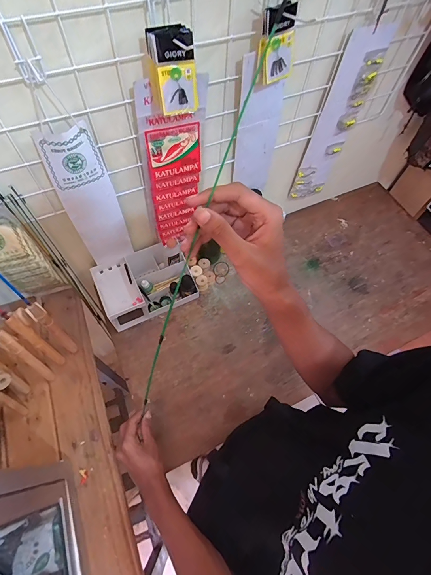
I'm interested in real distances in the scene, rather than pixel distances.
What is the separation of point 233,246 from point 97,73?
0.354m

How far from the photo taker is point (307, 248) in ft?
3.098

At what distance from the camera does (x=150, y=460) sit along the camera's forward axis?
54.1 centimetres

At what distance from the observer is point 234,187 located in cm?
28.4

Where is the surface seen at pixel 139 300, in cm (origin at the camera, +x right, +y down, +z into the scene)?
(-18.0, 3.1, 73.7)

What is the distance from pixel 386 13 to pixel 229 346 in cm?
70.8

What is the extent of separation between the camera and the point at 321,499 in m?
0.287

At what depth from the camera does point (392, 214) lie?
1004 millimetres

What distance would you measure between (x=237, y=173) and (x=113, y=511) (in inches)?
27.89

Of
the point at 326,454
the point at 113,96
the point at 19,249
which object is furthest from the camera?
the point at 19,249

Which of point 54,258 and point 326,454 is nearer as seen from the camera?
point 326,454

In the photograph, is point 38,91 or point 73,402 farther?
point 73,402

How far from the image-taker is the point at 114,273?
2.532ft

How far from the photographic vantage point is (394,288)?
2.910 feet

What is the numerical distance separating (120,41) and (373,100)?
22.78 inches

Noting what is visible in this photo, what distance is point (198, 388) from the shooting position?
73.4cm

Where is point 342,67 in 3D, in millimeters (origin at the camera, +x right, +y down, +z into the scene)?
(242, -420, 596)

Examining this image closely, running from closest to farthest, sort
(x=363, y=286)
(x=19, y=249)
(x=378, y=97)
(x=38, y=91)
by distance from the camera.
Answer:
(x=38, y=91) < (x=19, y=249) < (x=378, y=97) < (x=363, y=286)

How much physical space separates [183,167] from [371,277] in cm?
62.5

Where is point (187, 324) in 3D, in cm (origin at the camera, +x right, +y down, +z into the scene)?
(-7.3, 9.5, 80.4)

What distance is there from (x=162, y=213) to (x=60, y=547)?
61.4cm

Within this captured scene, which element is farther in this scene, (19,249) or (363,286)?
(363,286)

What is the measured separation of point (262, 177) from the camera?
76.1cm
